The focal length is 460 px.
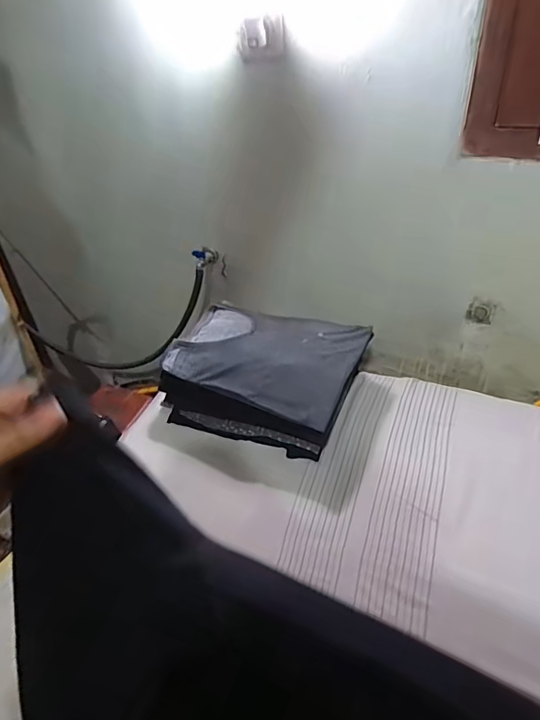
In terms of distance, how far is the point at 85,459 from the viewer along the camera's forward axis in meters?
0.29

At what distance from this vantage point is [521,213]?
2.646 ft

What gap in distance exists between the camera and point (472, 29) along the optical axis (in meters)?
0.69

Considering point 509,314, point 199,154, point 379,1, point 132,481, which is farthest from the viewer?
point 199,154

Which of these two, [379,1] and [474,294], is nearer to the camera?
[379,1]

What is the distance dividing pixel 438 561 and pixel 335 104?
0.78m

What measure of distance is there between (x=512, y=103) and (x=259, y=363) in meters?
0.58

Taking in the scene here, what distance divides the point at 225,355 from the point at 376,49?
0.56m

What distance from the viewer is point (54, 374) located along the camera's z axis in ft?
5.83

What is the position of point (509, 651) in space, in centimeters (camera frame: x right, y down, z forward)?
(32.5, 39.7, 63.0)

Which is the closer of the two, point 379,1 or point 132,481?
point 132,481

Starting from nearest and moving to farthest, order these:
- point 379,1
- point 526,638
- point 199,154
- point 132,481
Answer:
point 132,481 → point 526,638 → point 379,1 → point 199,154

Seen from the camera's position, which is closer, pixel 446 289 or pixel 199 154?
pixel 446 289

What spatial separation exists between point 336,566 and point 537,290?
24.39 inches

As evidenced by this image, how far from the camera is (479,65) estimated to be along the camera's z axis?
0.71m

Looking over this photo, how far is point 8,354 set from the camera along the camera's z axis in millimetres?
1025

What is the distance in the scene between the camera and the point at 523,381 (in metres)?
0.97

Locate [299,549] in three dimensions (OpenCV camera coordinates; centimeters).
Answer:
(4.7, 30.3, 74.1)

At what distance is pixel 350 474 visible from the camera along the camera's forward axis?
81.9 centimetres

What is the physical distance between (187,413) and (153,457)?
106 mm

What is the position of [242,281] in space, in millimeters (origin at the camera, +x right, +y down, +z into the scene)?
(-69, -198, 1173)

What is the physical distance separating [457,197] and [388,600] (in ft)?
2.24

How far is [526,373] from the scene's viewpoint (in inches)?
37.97
